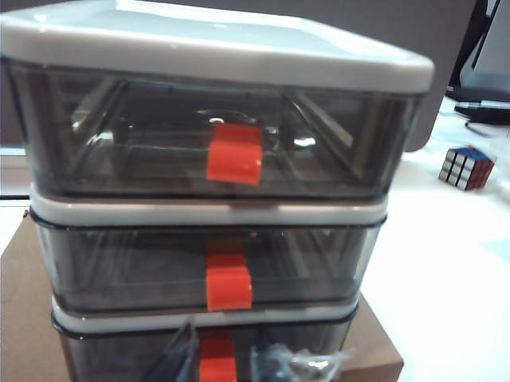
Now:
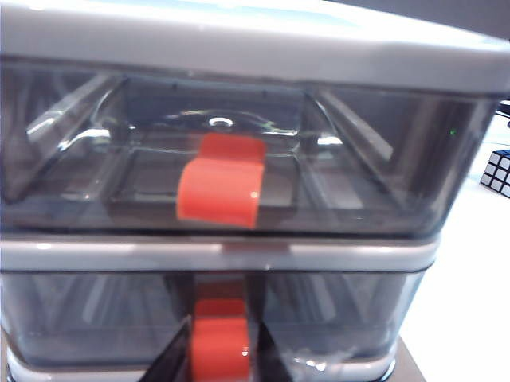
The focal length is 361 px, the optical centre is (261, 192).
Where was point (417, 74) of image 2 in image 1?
[363, 81]
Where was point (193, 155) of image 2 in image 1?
[212, 137]
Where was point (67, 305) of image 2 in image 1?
[113, 254]
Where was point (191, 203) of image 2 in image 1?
[216, 166]
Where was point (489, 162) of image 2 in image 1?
[446, 159]
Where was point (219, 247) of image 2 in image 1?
[227, 207]
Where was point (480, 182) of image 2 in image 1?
[439, 177]
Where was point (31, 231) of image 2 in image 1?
[92, 195]
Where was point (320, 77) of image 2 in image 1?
[300, 83]
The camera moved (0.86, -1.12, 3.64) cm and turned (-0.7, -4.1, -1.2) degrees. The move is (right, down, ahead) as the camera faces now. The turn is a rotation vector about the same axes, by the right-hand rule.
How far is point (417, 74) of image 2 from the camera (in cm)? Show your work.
In image 1: (363, 81)
Lens distortion: small
With the camera's turn undone = (363, 81) rotated by (0.7, 4.1, 1.2) degrees = (394, 76)
Disparity in x = 394 - 417 = -23 px
Pixels from centre = 394 - 261 = 133 px
Depth = (focal length * move right - pixels from centre * move ahead) / disparity = (361 * 0.86 - 133 * 3.64) / (-23) = (310.46 - 484.12) / (-23) = -173.66 / (-23) = 7.6 cm
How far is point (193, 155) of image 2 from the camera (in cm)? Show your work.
In image 1: (212, 137)
Lens distortion: small
With the camera's turn undone = (212, 137) rotated by (0.7, 4.1, 1.2) degrees = (239, 132)
Disparity in x = 239 - 193 = 46 px
Pixels from centre = 239 - 261 = -22 px
Depth = (focal length * move right - pixels from centre * move ahead) / disparity = (361 * 0.86 - (-22) * 3.64) / 46 = (310.46 - (-80.08)) / 46 = 390.54 / 46 = 8.5 cm
